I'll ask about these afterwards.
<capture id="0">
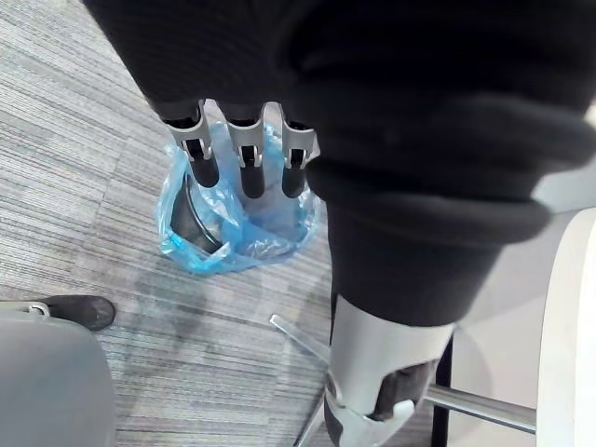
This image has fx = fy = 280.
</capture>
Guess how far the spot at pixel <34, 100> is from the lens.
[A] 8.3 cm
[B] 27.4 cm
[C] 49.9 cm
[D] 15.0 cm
C
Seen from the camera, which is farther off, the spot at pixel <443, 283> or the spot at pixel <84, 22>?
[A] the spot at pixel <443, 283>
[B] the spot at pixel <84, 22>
B
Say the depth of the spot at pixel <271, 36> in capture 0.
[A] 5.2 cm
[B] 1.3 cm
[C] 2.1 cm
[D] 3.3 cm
A
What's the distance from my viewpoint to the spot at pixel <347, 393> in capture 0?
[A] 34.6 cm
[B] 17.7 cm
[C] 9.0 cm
C
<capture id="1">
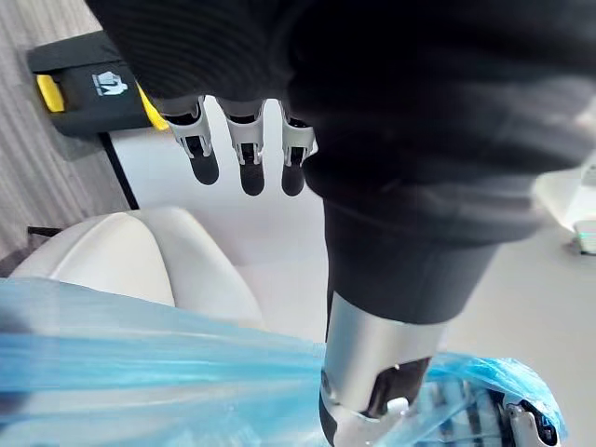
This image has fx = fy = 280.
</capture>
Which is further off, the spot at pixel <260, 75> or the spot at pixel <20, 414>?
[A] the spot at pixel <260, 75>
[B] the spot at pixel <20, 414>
B
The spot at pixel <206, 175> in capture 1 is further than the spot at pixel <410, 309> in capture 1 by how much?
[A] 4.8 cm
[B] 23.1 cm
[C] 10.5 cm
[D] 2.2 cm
C
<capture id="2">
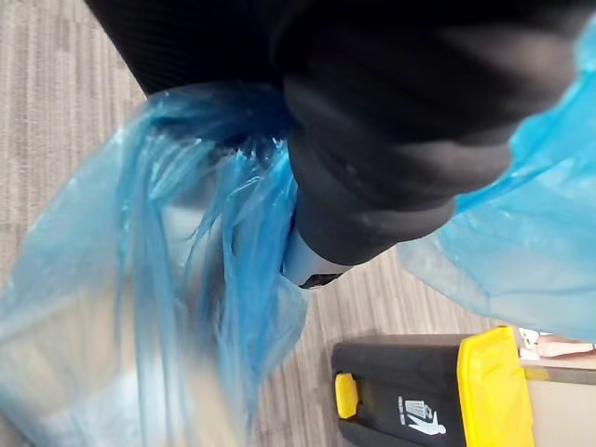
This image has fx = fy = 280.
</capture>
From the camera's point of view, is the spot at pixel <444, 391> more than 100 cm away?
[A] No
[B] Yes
A
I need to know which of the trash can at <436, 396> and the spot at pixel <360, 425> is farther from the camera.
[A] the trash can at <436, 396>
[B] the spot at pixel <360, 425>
B
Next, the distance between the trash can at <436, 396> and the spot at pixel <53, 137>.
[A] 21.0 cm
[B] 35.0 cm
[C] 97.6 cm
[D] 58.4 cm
C
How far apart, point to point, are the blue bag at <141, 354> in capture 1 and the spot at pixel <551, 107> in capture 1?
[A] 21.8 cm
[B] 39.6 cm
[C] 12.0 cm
A
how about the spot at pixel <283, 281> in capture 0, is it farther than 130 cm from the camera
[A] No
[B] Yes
A
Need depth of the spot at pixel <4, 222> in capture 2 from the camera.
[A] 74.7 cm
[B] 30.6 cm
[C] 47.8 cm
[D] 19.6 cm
C
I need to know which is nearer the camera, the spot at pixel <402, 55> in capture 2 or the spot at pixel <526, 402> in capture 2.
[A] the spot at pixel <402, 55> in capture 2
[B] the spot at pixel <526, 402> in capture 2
A
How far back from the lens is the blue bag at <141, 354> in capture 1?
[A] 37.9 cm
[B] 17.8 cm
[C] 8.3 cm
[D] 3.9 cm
B
